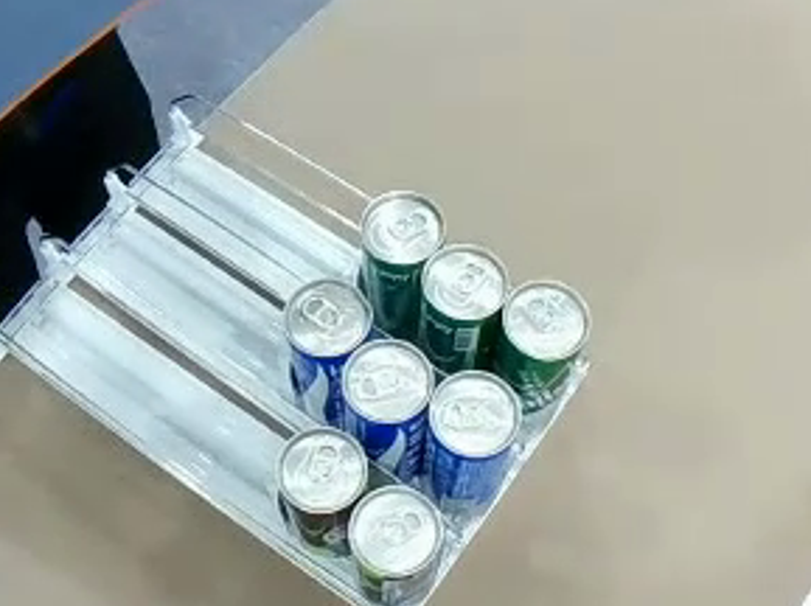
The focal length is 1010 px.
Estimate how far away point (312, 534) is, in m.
0.616
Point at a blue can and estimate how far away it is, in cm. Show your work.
Pixel: (475, 422)
Edges: (430, 443), (512, 443)
Size in the image = 512 − 430 = 82 px
Actual size ≈ 4.5 cm
Distance = focal length × actual size / size in the image = 1010 × 4.5 / 82 = 55.4 cm
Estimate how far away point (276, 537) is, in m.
0.673
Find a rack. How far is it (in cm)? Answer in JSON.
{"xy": [150, 324], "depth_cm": 73.1}
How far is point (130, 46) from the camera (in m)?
1.985
